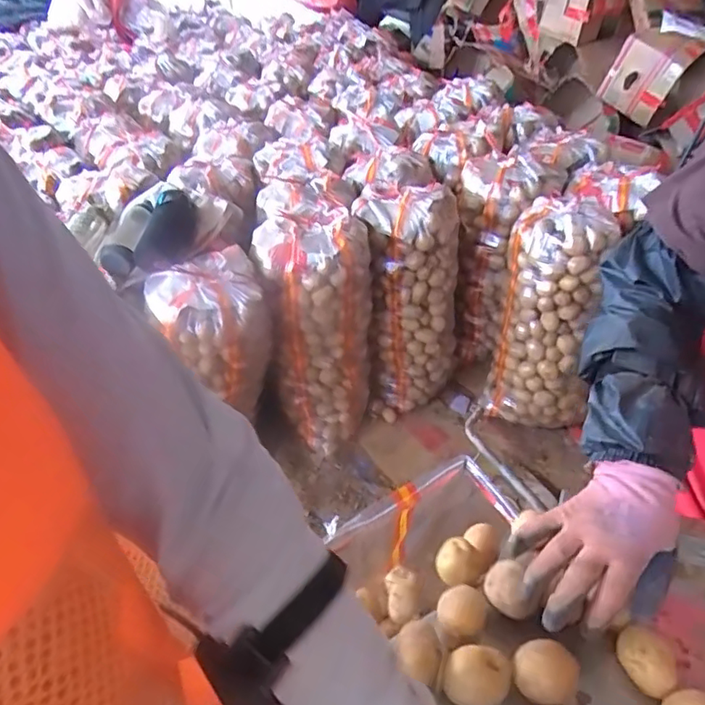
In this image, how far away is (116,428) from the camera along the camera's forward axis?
0.28 metres

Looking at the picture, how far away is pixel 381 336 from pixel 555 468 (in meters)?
0.59

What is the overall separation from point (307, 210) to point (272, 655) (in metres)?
1.13

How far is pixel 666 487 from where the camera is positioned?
487 millimetres

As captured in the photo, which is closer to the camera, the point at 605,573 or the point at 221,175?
the point at 605,573

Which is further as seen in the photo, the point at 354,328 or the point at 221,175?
the point at 221,175

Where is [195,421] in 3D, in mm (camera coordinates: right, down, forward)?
(-88, 38, 308)

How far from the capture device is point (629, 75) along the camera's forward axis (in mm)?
2314

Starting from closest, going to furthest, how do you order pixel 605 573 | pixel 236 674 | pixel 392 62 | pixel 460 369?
1. pixel 236 674
2. pixel 605 573
3. pixel 460 369
4. pixel 392 62

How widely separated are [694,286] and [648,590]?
0.921 feet

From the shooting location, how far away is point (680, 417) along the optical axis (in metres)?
0.49

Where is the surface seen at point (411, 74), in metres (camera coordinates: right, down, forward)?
(0.201, -0.945, 1.875)

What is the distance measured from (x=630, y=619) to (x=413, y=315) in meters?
1.03

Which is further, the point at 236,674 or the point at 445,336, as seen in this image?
the point at 445,336

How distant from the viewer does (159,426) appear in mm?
293

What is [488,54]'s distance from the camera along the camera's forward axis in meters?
2.33

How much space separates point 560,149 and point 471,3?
0.88 metres

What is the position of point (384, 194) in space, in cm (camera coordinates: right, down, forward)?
(8.0, -39.8, 139.2)

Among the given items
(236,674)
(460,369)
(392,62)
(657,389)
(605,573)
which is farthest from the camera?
(392,62)

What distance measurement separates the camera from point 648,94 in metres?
2.38

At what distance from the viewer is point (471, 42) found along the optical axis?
91.60 inches

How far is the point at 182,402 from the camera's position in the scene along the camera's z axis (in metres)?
0.30

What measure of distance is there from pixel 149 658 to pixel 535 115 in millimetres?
1821
